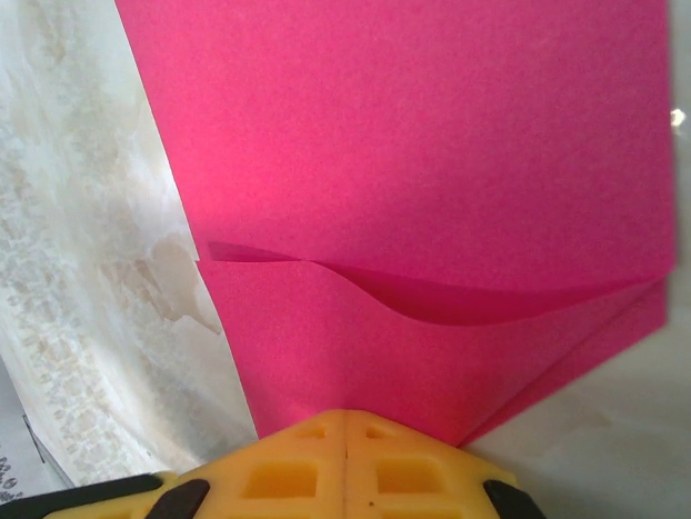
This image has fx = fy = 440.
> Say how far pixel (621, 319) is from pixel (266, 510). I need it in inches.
Straight-line distance, pixel (621, 319) to pixel (266, 510): 2.0 inches.
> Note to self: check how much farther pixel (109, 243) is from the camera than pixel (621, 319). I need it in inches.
The difference in camera distance, pixel (109, 243) minus pixel (621, 319), is 4.0 inches.
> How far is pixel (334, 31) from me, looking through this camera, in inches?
Relative to the camera, pixel (334, 31) sits at a depth of 2.5 inches.
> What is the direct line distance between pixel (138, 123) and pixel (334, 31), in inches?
Between pixel (138, 123) and pixel (334, 31), the distance is 2.8 inches.
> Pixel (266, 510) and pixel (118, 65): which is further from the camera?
Of pixel (266, 510) and pixel (118, 65), the camera is farther from pixel (118, 65).
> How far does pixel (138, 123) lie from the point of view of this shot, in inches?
The distance from the camera to pixel (138, 123) is 4.4 inches.
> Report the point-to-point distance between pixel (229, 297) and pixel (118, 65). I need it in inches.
Taking depth into account, pixel (229, 297) and pixel (118, 65) are 2.5 inches apart.
